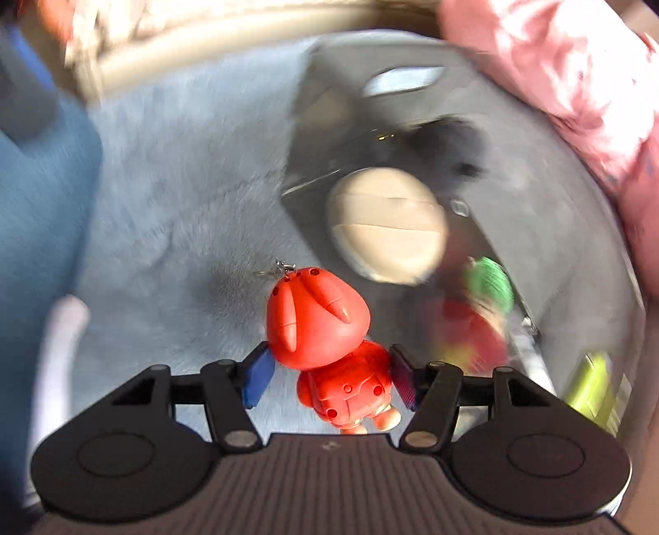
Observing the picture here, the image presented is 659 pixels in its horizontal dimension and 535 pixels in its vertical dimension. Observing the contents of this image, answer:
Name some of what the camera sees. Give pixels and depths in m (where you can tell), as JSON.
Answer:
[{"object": "red figurine keychain", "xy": [325, 341], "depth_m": 0.109}, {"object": "green-and-red crocheted doll", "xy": [488, 284]}, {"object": "smoky transparent storage bin", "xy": [536, 230]}, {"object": "black plush toy", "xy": [448, 140]}, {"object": "cream round case", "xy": [387, 224], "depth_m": 0.206}]

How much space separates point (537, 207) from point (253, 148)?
382 millimetres

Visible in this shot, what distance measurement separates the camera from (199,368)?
18.9 centimetres

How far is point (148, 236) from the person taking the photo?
19.7 cm

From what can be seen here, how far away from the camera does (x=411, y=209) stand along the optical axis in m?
0.215

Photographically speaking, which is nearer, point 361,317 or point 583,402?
point 361,317

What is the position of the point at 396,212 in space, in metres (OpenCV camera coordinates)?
(0.045, -0.047, 0.211)

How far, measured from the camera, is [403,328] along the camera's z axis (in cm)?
23.5

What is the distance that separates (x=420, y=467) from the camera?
49 millimetres

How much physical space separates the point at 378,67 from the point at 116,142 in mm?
314

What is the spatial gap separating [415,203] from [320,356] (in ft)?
0.500

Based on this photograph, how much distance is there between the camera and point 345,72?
29.8 centimetres

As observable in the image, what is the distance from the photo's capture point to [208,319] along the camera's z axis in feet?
0.654

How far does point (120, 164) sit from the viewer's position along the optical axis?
0.197 meters

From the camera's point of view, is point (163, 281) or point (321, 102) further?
point (321, 102)

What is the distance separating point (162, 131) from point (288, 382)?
23.2cm

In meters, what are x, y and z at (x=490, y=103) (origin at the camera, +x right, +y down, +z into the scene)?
(0.267, -0.297, 0.405)
